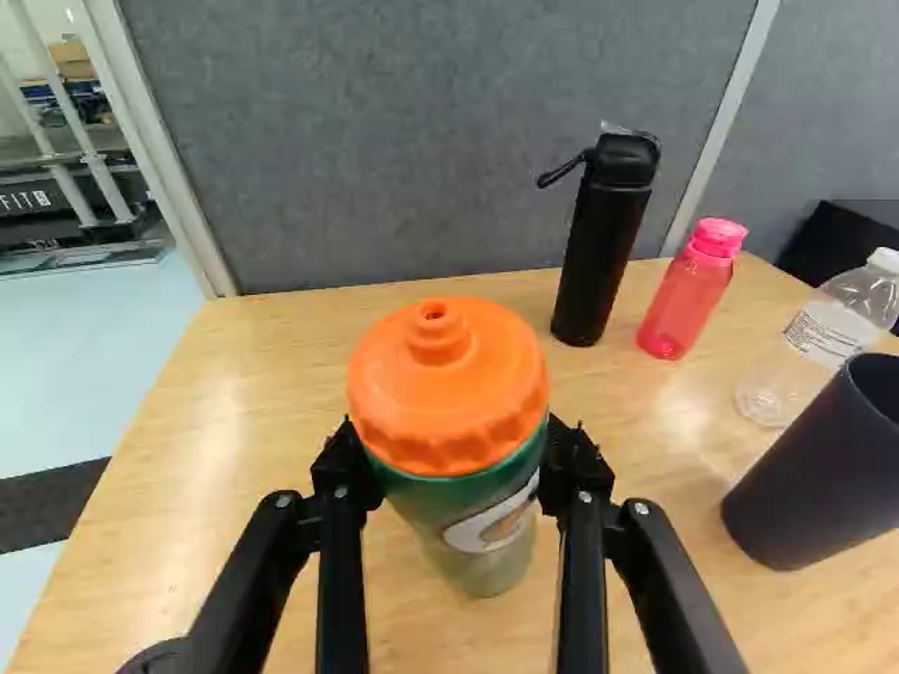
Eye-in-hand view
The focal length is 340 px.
1. If the gripper picked up the grey partition, would it bring it closer to the camera or farther from the camera to place it at the dark cup?
closer
2. does moving the pink bottle at (687, 291) to the green bottle at (458, 483) mean bringing it closer to the camera or farther from the camera?
closer
3. Toward the dark cup: does the black bottle at (606, 239) go closer to the camera or farther from the camera?
closer
4. I'm trying to figure out the layout here. Is the pink bottle at (687, 291) on the left or the right of the orange cap at (445, 388) in the photo?
right
